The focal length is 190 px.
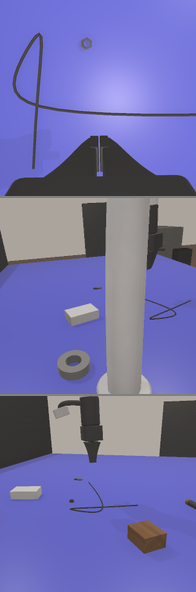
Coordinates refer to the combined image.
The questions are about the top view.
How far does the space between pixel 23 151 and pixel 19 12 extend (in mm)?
195

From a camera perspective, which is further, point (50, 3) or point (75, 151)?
point (50, 3)

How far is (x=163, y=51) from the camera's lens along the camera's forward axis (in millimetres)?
243

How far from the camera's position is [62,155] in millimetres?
290

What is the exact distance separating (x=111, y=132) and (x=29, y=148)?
12.6 cm

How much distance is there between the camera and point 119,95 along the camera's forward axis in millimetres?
261

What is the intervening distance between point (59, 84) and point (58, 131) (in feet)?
0.231

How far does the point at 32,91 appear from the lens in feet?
0.854

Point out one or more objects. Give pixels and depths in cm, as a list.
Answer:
- nut [83,46]: 23.5 cm

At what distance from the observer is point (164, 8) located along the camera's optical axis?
0.228 metres

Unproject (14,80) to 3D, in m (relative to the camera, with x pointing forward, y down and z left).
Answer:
(0.252, -0.023, 0.111)

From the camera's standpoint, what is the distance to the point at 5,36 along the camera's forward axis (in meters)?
0.239

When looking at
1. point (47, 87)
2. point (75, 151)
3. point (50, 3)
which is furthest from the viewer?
point (47, 87)

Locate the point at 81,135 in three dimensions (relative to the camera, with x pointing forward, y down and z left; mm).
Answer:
(280, 55, 24)

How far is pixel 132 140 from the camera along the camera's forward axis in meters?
0.281

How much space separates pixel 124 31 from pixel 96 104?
102 millimetres

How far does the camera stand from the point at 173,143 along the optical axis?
0.282m

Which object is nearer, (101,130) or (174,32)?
(174,32)
